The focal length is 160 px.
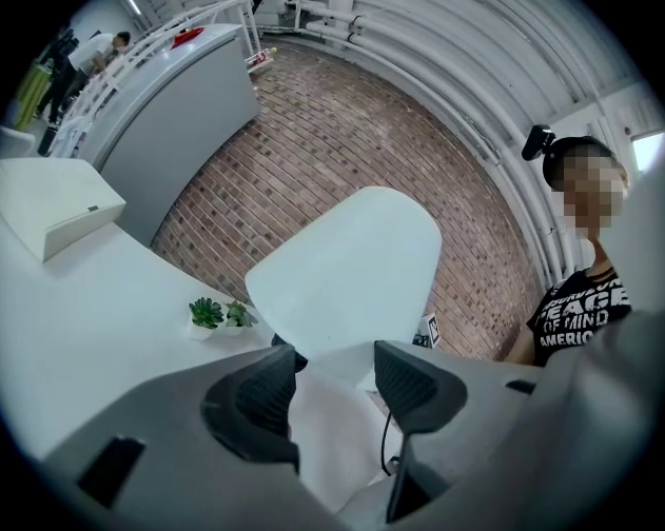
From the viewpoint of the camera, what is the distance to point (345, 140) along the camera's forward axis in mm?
835

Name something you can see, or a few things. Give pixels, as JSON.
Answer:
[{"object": "shade", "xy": [347, 273]}, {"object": "black cable", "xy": [383, 451]}]

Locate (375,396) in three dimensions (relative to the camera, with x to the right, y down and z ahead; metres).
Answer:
(0.286, 0.872, 0.859)

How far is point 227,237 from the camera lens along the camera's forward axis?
30.88 inches

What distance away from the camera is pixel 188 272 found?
765 mm

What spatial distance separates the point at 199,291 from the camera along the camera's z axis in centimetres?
38.9

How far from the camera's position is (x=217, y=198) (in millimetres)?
771

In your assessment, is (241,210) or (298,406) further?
(241,210)

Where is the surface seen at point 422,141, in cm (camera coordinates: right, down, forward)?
(64.5, -89.8, 89.0)

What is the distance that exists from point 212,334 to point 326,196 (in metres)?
0.793

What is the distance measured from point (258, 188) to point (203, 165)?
0.453 metres

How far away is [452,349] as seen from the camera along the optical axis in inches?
36.83

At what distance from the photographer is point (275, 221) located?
0.808 m

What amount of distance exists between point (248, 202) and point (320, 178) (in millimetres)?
426

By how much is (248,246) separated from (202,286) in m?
0.415

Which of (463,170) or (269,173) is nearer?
(269,173)

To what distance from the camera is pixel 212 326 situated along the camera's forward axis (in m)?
0.267

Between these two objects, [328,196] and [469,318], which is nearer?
[328,196]
